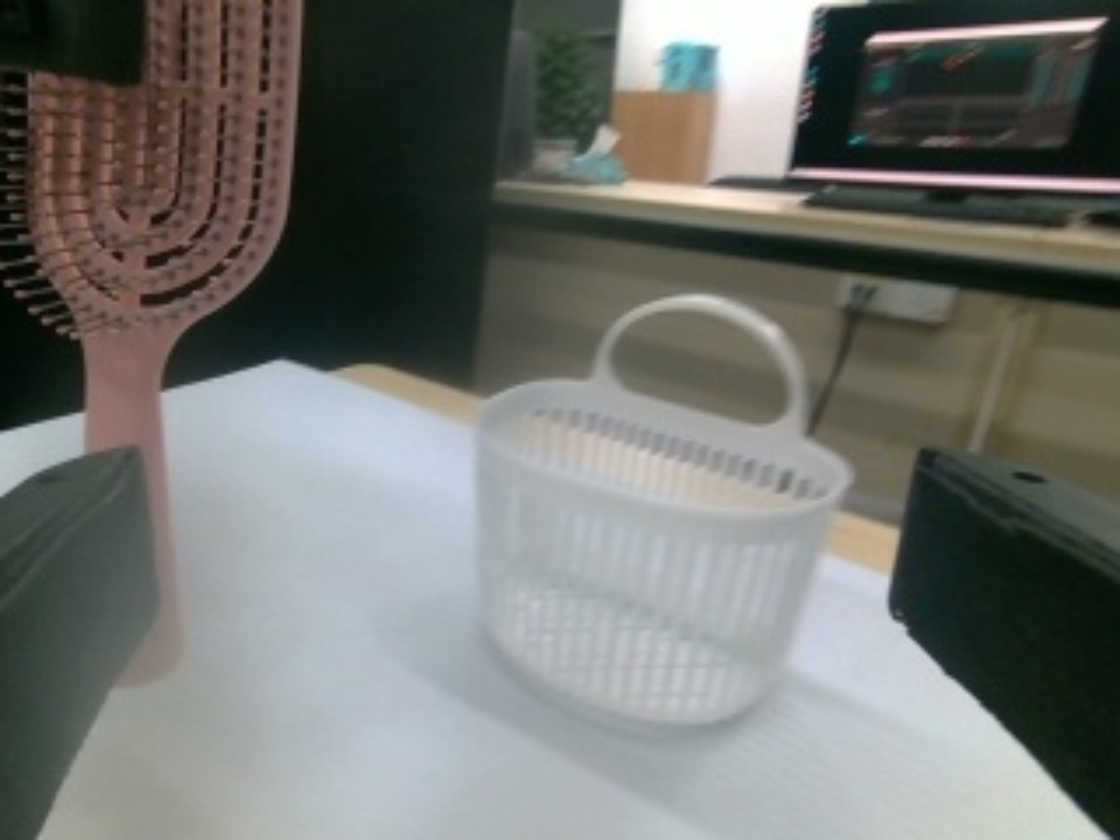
(1) Planning a pinch grasp: is the small white slotted basket narrower than the 80 mm finger gap?
Solution: no
(2) Tell me how far it is between the small white slotted basket at (659, 502) and the pink hairbrush at (138, 173). [mm] No need to be exact.
Solution: 177 mm
(3) From where this photo was taken, how far away is the small white slotted basket (mm)? No need to be exact.
Solution: 241 mm
